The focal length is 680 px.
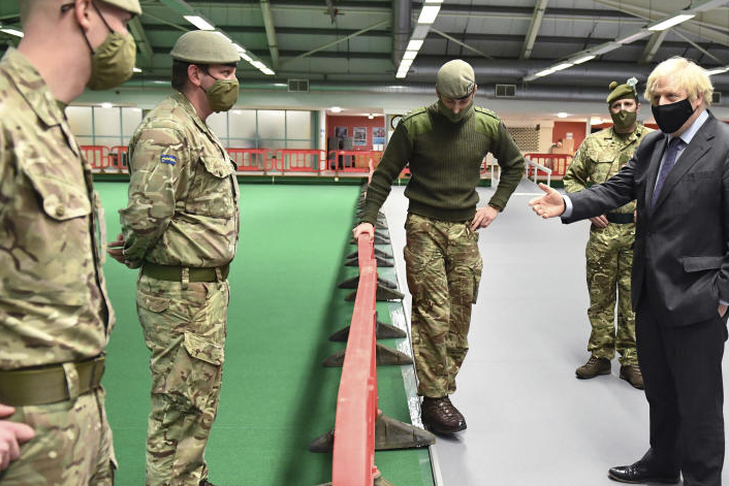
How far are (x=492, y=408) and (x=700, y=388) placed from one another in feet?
4.73

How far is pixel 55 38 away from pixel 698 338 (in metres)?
2.51

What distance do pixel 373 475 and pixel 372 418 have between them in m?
0.56

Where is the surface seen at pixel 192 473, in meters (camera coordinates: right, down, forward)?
(-0.63, 0.85, 2.49)

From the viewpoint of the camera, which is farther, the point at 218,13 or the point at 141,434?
the point at 218,13

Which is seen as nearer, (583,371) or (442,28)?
(583,371)

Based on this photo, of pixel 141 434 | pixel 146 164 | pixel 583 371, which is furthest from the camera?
pixel 583 371

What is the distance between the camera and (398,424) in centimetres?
346

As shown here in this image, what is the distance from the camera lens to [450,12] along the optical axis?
68.2 feet

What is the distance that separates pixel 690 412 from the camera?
8.99 ft

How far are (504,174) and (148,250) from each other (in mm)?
2306

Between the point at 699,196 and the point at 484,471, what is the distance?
5.20 ft

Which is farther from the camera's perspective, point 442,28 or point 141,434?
point 442,28

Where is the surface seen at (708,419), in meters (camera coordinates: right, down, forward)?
(1.42, 0.73, 2.71)

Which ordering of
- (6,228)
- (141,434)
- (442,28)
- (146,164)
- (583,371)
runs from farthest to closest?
(442,28), (583,371), (141,434), (146,164), (6,228)

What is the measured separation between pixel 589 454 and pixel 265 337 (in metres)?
2.85

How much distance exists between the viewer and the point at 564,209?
3.32 metres

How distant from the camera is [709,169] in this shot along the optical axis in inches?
105

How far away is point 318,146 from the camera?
27861 millimetres

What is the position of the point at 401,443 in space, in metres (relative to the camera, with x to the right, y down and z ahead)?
(0.19, 1.03, 3.43)

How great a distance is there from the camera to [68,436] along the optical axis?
4.50ft

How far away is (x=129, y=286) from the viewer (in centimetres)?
712

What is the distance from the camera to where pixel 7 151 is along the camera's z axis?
1259 millimetres
